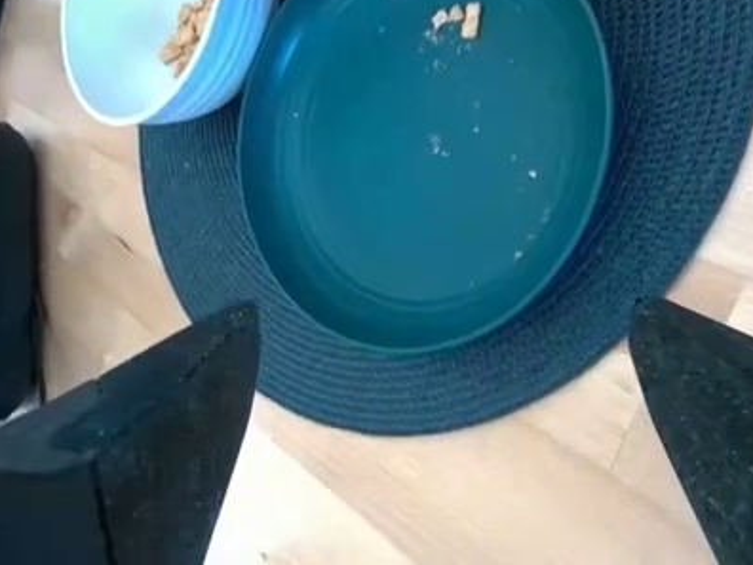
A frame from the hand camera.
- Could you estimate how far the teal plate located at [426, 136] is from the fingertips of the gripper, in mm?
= 203
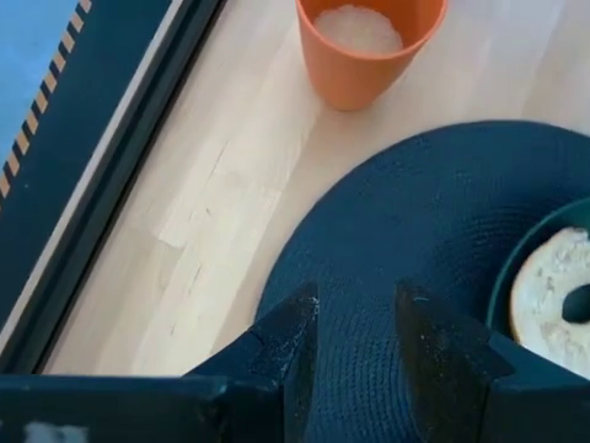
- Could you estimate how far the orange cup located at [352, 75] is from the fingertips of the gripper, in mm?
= 153
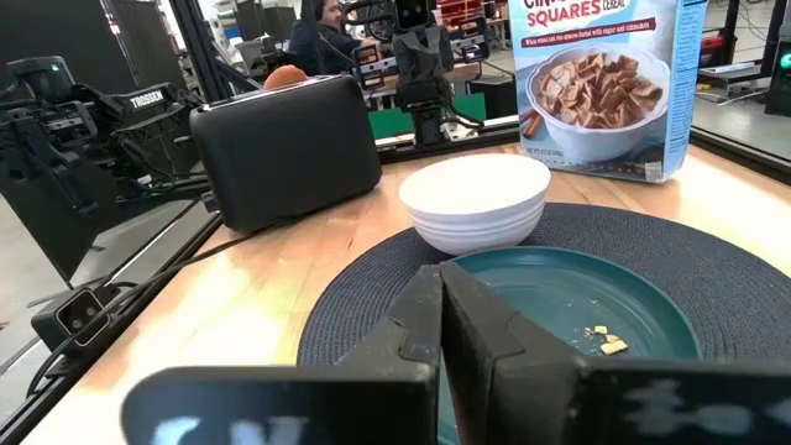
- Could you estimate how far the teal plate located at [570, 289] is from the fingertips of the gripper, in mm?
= 253
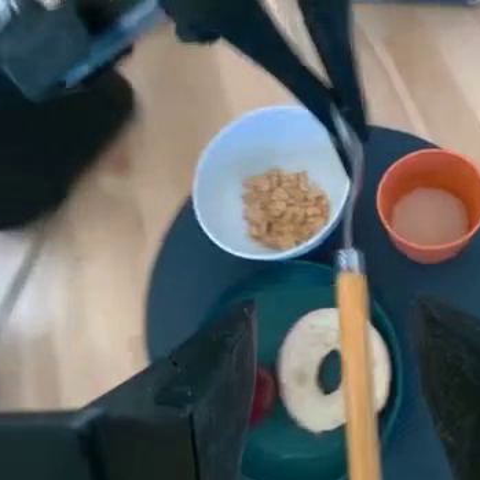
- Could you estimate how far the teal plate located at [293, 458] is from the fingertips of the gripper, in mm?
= 336
